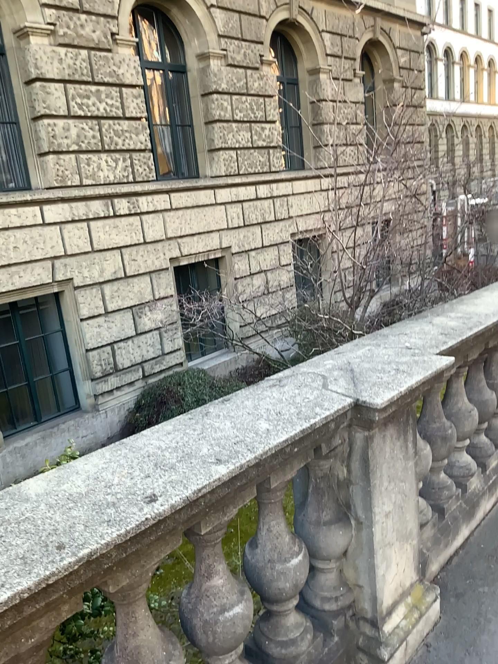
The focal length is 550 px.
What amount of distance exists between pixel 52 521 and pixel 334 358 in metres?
1.12

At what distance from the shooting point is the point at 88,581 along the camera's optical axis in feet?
3.43

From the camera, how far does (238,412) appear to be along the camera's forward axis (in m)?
1.45

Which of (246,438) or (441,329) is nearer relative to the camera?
(246,438)

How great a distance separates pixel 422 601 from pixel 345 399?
3.54ft

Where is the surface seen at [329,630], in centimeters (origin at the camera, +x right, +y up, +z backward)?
(27, -100, -180)

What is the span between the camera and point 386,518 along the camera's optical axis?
1.83 m

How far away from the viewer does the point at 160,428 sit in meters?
1.42

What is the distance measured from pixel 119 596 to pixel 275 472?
19.7 inches

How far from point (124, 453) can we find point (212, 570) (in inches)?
16.7

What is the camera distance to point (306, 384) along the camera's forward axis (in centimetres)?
164

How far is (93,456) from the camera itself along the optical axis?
1286 millimetres

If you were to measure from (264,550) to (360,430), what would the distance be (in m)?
0.46

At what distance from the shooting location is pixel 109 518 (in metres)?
1.01

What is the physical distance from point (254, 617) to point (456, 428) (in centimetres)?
140

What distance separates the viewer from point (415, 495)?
2.06 m

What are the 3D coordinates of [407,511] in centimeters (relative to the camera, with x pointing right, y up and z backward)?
(57, -67, -197)

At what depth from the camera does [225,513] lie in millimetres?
1381

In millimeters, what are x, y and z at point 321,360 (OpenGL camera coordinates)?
(249, -121, -1858)
